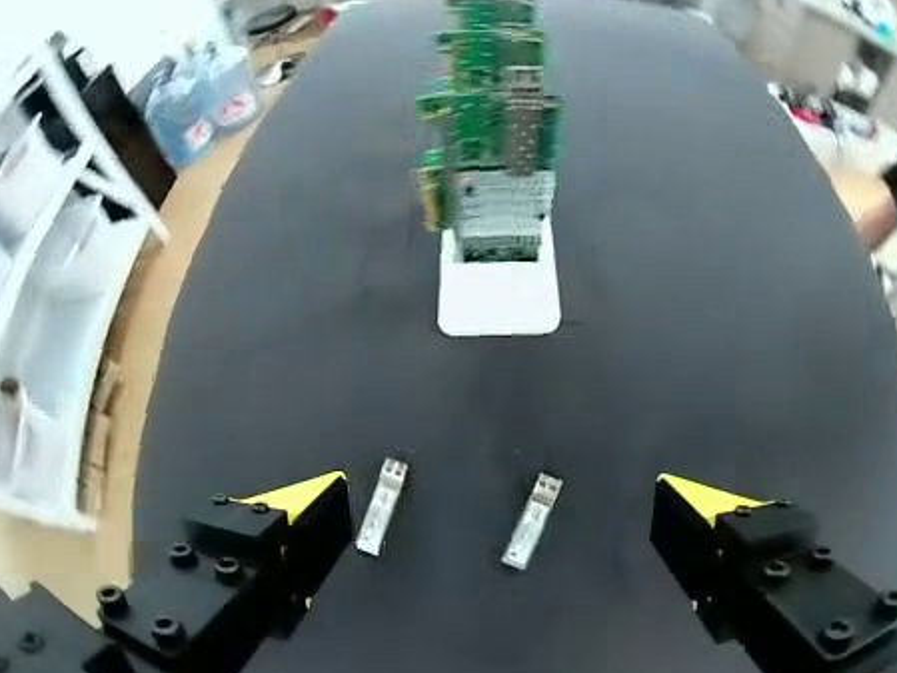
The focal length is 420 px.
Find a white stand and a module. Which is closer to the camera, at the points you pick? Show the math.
White stand: at (504, 298), depth ≈ 28.7 cm
Module: at (486, 172), depth ≈ 19.9 cm
Compare the depths: 19.9 < 28.7
Closer to the camera: module
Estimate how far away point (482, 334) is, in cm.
27.8
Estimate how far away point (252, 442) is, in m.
0.242
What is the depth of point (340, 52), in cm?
47.9
